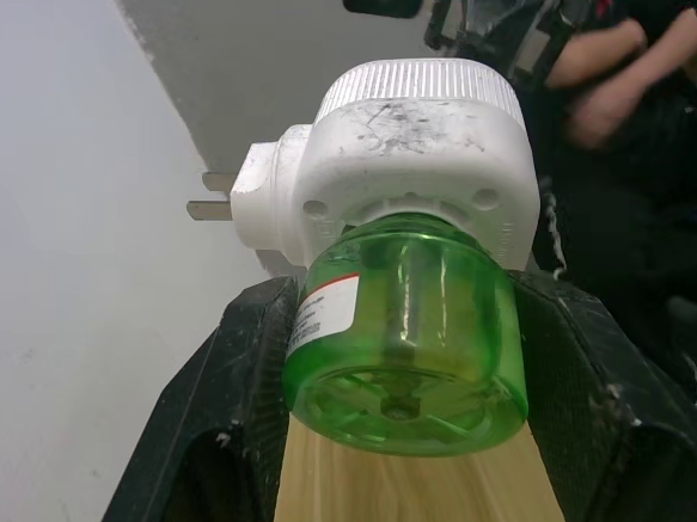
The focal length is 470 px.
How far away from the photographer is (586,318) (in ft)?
0.227

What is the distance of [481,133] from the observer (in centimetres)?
8.7

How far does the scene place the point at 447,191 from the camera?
0.089 m

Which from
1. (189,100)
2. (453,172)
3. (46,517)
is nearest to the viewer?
(453,172)

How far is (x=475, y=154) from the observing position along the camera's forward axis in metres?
0.085

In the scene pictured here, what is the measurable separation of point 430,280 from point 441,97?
1.63 inches

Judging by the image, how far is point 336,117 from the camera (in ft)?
0.311

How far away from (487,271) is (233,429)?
4.6cm

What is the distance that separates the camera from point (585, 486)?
6.5 cm

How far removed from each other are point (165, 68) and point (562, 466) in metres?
0.676

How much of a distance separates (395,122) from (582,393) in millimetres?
56

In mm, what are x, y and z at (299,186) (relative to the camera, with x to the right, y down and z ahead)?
(-10, -15, 95)

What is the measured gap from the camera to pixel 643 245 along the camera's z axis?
84.3 cm

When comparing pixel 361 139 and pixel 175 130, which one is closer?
pixel 361 139

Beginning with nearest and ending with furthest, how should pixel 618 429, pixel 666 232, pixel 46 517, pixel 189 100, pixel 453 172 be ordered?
pixel 618 429 < pixel 453 172 < pixel 46 517 < pixel 189 100 < pixel 666 232

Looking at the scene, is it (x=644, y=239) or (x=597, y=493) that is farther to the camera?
(x=644, y=239)

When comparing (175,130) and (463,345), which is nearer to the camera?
(463,345)

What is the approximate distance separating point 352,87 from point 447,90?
22mm

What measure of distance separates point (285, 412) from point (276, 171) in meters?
0.055

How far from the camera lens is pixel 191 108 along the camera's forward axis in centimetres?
64.6

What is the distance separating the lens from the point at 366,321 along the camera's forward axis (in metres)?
0.070

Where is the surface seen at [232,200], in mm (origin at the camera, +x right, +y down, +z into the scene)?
(-27, -14, 109)

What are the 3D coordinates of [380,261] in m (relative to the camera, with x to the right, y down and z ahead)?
(0.005, 0.000, 0.075)
